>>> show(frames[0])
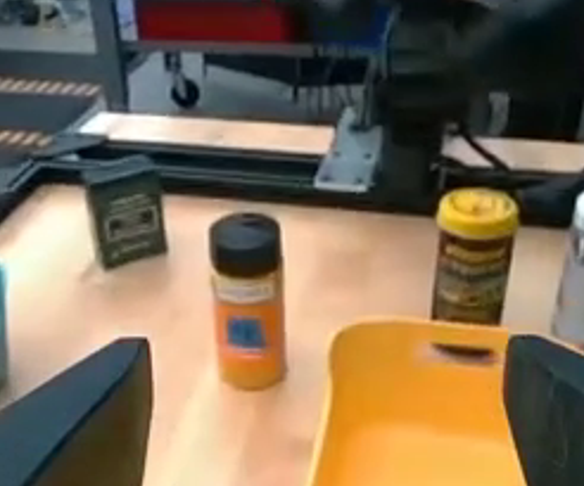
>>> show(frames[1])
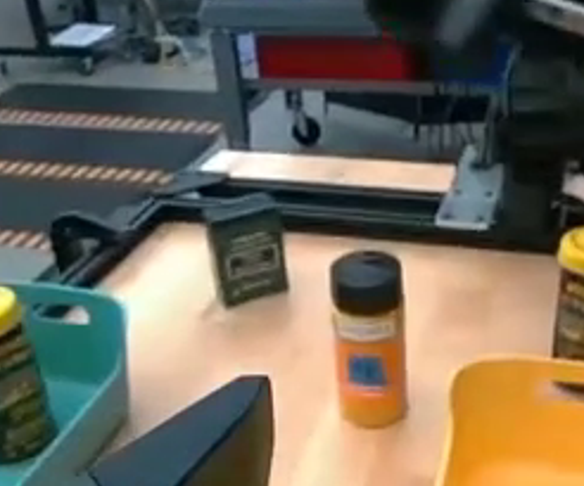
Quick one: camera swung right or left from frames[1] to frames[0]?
Right.
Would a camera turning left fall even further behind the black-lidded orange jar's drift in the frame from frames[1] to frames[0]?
No.
